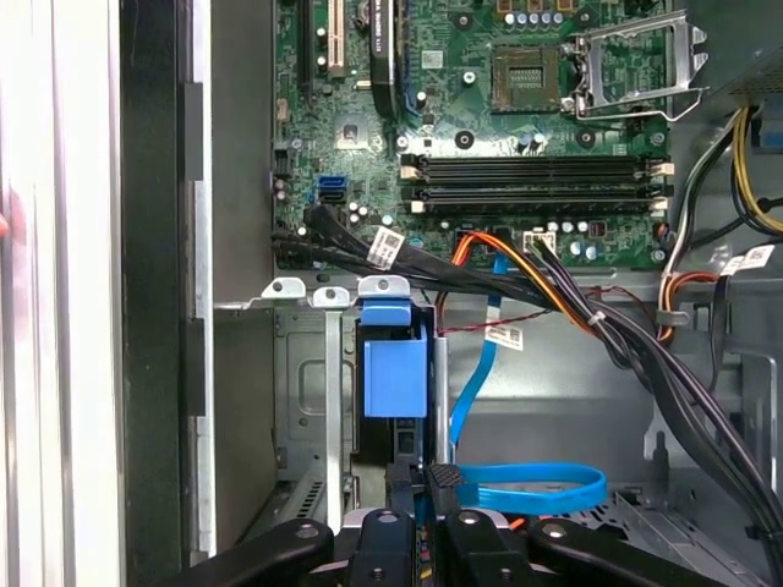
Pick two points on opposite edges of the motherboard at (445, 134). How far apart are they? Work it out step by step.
True span ~ 24.4 cm
Opposite edges: (275, 134), (667, 134)
Apparent span = 667 - 275 = 392 px
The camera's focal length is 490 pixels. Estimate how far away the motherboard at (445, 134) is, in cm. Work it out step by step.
Distance from the camera = focal length * true span / apparent span = 490 * 24.4 / 392 = 30.5 cm
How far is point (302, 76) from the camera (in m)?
0.303
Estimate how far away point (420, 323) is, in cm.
17.3
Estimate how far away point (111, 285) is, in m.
0.335
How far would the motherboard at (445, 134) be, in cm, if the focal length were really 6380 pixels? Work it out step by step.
Distance from the camera = focal length * true span / apparent span = 6380 * 24.4 / 392 = 397.1 cm
